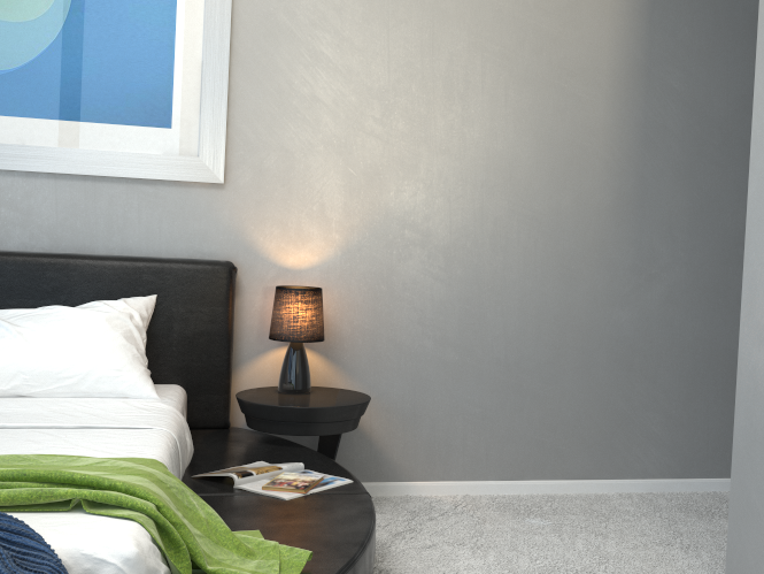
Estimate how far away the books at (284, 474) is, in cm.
315.3
